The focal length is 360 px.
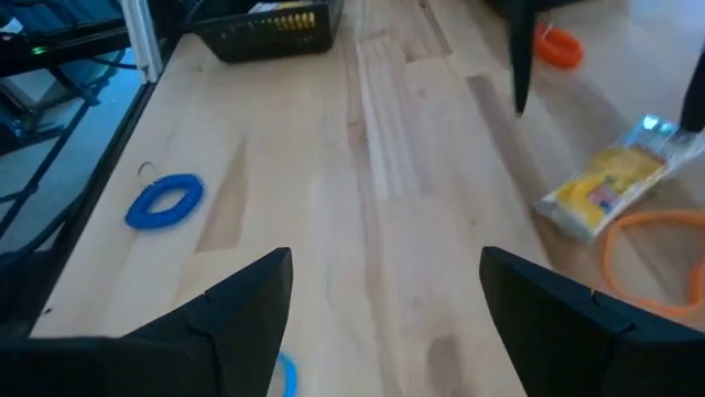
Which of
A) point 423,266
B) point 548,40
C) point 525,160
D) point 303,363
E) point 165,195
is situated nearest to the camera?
point 303,363

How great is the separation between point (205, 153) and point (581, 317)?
0.300 m

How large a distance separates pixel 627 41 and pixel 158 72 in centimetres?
46.9

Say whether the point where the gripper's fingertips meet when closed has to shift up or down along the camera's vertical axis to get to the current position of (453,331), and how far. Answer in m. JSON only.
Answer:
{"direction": "down", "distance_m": 0.048}

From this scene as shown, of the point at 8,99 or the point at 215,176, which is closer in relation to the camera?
the point at 215,176

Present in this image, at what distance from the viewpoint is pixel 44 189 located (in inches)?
66.78

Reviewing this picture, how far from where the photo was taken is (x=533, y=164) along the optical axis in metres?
0.232

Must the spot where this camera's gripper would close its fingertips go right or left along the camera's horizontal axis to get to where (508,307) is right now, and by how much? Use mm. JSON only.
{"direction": "right", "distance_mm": 27}

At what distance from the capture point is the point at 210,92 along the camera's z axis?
0.366 m

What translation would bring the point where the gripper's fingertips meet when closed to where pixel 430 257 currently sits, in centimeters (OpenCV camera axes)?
(3.0, 1.6, 9.7)

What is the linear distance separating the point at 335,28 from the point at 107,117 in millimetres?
2181

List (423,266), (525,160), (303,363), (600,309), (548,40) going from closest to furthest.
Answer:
(600,309) → (303,363) → (423,266) → (525,160) → (548,40)

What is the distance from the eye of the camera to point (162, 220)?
0.255 m

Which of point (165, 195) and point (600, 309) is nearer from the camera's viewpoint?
point (600, 309)

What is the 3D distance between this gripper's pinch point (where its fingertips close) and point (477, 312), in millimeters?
96

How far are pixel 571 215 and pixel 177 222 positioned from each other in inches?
10.01

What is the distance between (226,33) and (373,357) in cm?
33.5

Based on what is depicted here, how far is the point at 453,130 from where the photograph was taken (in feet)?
0.872

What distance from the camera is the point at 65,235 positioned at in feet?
0.897

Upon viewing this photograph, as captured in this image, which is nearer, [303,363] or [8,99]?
[303,363]

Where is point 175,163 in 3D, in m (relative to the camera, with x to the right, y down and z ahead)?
(-0.157, -0.029, 0.303)

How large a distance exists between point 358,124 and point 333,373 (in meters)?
0.186

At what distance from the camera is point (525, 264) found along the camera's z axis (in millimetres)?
91

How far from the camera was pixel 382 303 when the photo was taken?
194mm

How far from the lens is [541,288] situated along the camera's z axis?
0.252 feet

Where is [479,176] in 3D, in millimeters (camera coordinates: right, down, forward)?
(79, -14, 235)

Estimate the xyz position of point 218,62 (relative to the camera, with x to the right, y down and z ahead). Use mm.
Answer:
(-161, -154, 404)
